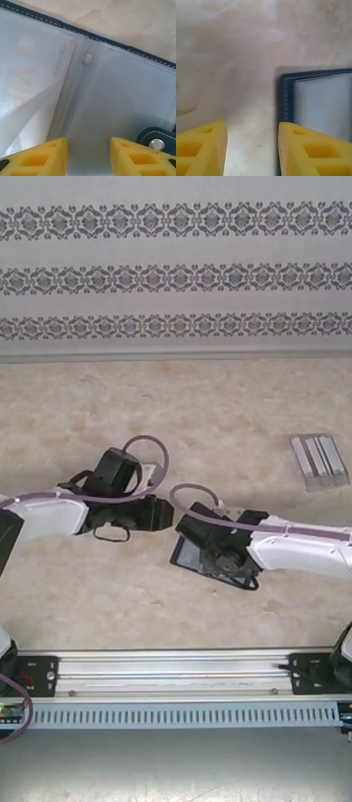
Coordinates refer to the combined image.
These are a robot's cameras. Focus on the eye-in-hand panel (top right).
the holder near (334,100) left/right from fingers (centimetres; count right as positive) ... +6.6
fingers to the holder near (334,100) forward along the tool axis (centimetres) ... 5.8
